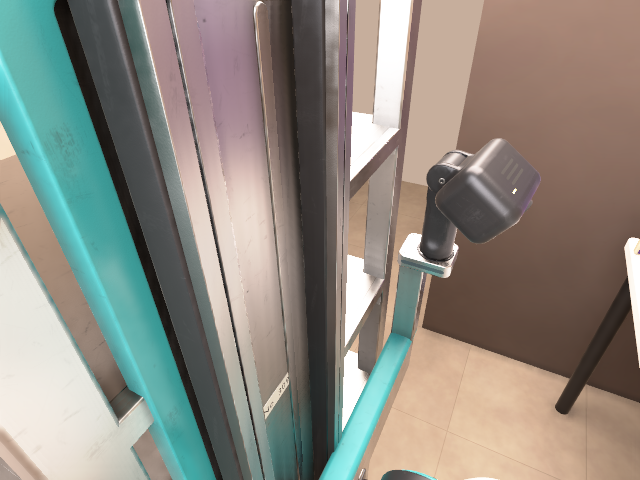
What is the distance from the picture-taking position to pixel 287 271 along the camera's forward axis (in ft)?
1.09

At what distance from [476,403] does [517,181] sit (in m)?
1.61

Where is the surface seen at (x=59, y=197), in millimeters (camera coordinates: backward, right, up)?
(-149, -94, 15)

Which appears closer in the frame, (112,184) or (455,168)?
(112,184)

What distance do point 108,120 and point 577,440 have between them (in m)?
2.04

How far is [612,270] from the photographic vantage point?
153.1 centimetres

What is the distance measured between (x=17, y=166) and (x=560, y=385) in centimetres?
211.7

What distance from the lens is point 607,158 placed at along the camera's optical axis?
1345 millimetres

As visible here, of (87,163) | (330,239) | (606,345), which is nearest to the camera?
(87,163)

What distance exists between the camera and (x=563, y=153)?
139.8 centimetres

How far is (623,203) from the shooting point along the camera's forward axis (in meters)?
1.39

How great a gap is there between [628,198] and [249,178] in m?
1.56

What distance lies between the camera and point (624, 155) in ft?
4.33

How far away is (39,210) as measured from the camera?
0.38 m

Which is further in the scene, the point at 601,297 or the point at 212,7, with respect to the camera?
the point at 601,297

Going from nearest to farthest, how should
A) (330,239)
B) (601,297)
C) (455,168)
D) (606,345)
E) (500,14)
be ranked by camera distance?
(330,239)
(455,168)
(500,14)
(606,345)
(601,297)

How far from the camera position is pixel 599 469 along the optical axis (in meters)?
1.56

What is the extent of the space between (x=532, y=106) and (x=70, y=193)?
59.52 inches

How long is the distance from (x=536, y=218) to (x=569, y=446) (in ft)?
3.00

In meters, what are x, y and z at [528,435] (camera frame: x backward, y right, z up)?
(-1.668, 0.843, -0.790)

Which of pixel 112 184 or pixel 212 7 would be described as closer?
pixel 112 184

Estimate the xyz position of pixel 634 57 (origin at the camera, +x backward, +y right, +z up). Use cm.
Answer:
(-118.0, 89.9, 52.2)

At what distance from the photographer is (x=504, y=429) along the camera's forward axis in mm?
1690
